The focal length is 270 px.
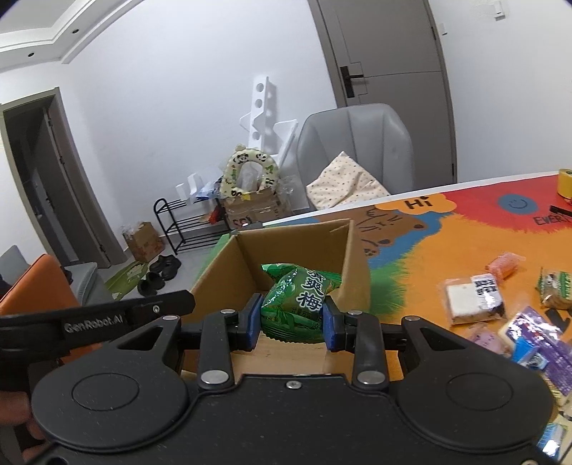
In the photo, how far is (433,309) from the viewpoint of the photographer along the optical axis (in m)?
0.272

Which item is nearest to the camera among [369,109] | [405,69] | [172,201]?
[369,109]

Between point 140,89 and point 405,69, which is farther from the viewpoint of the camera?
point 140,89

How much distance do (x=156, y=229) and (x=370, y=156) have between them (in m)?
2.127

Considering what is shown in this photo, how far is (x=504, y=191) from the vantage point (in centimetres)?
43.7

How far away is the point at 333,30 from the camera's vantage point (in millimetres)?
1416

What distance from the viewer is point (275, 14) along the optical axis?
1.382m

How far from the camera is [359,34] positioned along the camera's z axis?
1.412 meters

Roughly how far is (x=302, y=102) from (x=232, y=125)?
541 millimetres

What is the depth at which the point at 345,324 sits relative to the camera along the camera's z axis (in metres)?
0.098

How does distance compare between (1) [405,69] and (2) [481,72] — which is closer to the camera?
(2) [481,72]

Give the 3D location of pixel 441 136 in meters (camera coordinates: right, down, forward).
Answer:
(1.119, -0.751, 1.701)

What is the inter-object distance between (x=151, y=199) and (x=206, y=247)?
2.328 ft

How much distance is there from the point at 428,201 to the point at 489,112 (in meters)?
1.205

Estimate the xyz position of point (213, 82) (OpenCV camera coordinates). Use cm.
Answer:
(-58.9, -112.6, 166.9)

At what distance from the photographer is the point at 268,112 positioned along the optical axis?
173.4 cm

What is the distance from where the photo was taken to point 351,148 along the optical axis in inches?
41.25

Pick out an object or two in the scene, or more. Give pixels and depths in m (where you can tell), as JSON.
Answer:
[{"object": "small orange packet", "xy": [506, 264], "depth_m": 0.260}, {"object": "table mat", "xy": [447, 250], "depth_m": 0.351}, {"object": "purple packet", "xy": [536, 331]}, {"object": "green plum-candy packet", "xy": [299, 304], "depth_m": 0.125}, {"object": "green-labelled packet", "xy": [556, 290]}]
